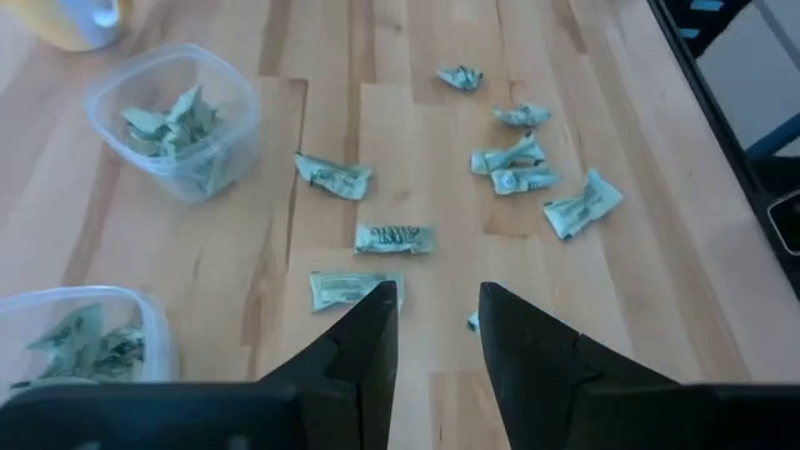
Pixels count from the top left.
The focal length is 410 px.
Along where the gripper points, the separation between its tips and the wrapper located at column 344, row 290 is 12 cm.
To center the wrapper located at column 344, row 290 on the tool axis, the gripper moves 5 cm left and 6 cm down.
